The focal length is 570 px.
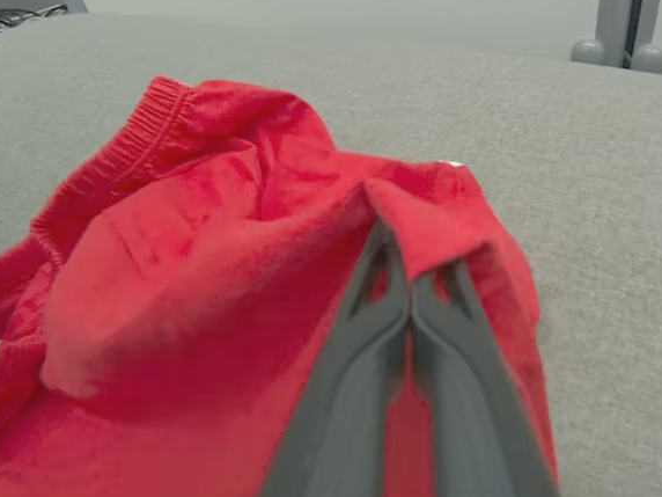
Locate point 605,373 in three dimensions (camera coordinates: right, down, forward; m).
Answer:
(0.103, 0.047, 0.205)

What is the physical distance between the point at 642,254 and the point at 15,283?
278 millimetres

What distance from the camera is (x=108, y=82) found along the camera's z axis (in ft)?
1.51

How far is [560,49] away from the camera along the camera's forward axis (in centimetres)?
64.5

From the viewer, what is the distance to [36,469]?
0.21m

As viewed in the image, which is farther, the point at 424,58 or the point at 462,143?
the point at 424,58

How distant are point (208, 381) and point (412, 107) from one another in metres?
0.23

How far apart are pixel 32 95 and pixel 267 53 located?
0.18 metres

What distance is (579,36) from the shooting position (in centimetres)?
62.5

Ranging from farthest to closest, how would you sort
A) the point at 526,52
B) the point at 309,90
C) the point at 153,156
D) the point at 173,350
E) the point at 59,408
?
the point at 526,52, the point at 309,90, the point at 153,156, the point at 59,408, the point at 173,350

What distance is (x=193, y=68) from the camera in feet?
1.50

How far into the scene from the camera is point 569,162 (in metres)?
0.29

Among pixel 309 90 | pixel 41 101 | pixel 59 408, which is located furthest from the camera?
pixel 41 101

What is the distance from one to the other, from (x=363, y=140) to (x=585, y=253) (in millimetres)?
148

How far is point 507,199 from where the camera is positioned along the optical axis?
0.28 m

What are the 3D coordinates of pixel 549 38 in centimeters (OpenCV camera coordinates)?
(26.4, -25.5, 64.6)

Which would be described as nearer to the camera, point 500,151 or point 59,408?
point 59,408

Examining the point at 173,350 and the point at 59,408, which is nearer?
the point at 173,350

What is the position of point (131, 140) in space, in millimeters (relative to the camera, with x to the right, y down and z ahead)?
(-90, -50, 273)

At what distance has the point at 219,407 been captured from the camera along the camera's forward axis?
0.20 metres

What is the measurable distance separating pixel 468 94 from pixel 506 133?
0.185ft

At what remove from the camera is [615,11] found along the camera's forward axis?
587 mm

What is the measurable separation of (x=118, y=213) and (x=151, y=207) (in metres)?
0.01
